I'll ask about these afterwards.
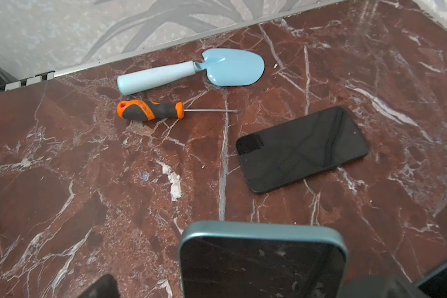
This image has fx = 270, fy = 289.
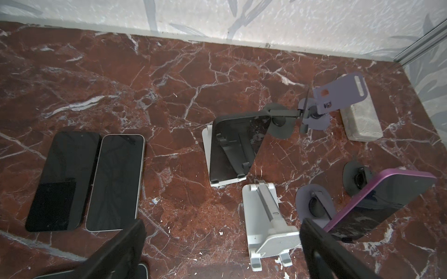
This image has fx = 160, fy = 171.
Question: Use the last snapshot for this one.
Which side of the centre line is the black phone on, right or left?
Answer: left

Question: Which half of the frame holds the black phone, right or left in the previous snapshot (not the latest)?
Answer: right

